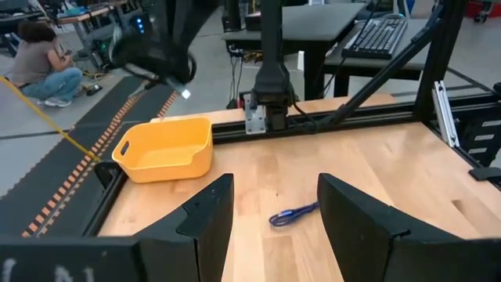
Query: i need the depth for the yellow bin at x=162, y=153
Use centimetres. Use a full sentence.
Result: The range from the camera to the yellow bin at x=162, y=153 is 63.3 cm.
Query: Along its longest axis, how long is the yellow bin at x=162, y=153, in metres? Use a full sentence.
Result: In the real world, the longest dimension of the yellow bin at x=162, y=153 is about 0.211 m.
